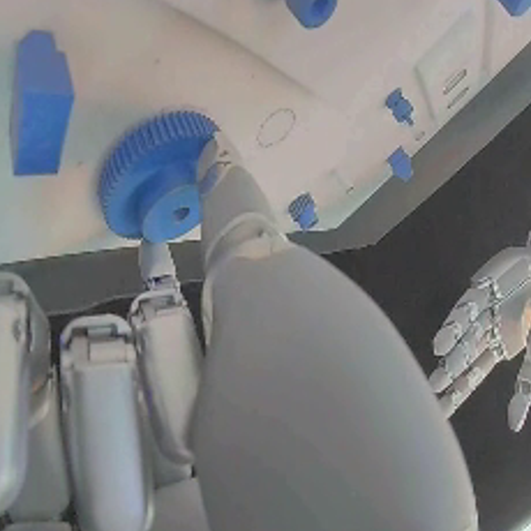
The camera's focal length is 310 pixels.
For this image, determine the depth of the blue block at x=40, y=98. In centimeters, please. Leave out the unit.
5.6
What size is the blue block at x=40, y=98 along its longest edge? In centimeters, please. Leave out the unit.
3.2
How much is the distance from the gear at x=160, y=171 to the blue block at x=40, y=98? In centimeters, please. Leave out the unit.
6.4
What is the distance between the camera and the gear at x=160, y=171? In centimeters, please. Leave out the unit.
11.9
